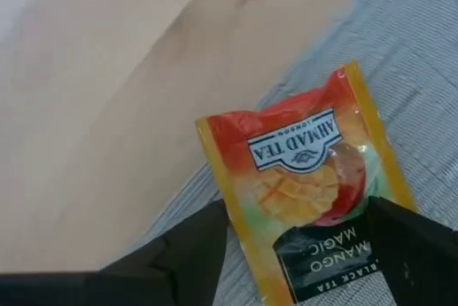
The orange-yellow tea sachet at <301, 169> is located 23 mm from the end effector's fingertips.
